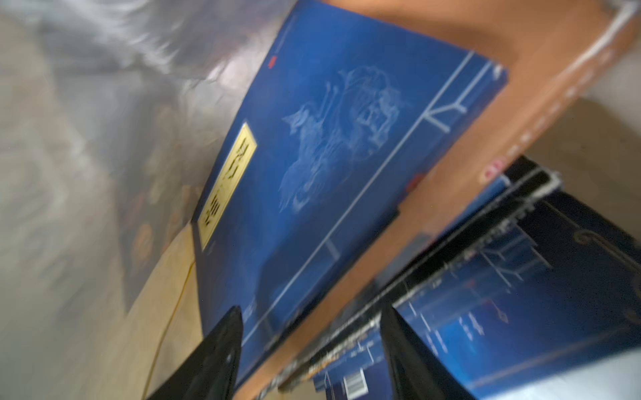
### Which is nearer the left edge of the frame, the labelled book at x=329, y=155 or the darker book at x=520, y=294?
The labelled book.

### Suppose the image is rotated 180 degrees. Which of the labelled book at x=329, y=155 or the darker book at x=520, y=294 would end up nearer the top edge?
The darker book.

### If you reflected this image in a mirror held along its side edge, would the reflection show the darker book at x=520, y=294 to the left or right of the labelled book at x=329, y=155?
Left.

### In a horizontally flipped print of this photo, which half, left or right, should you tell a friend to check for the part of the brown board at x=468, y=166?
Left.

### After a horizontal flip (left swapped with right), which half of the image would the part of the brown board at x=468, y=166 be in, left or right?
Left.

